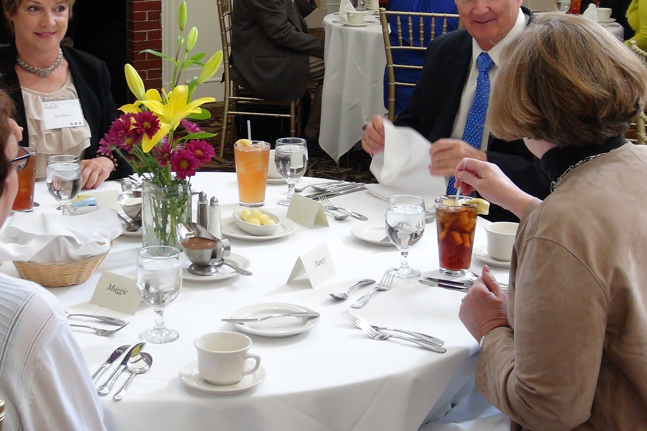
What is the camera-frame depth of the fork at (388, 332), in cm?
147.8
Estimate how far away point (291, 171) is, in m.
2.080
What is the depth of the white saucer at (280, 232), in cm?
193.7
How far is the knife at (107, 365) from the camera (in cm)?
138.3
